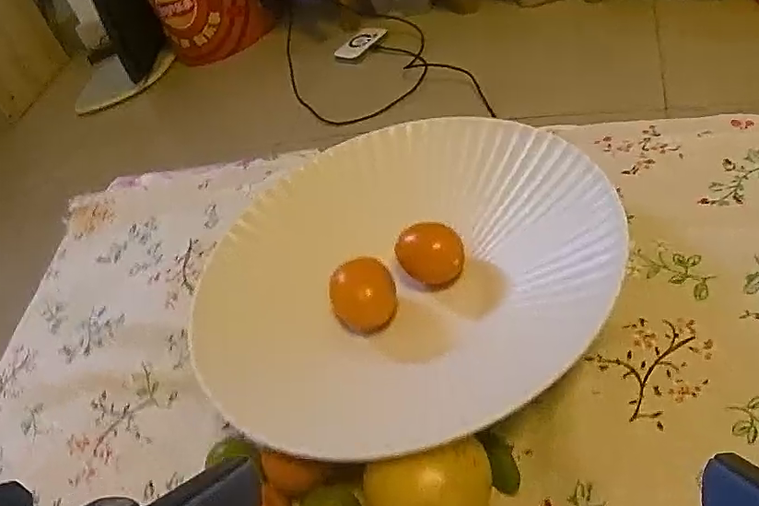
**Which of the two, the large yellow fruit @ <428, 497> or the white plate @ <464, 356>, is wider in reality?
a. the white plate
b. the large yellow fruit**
a.

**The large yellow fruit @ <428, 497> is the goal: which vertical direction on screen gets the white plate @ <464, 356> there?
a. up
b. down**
b.

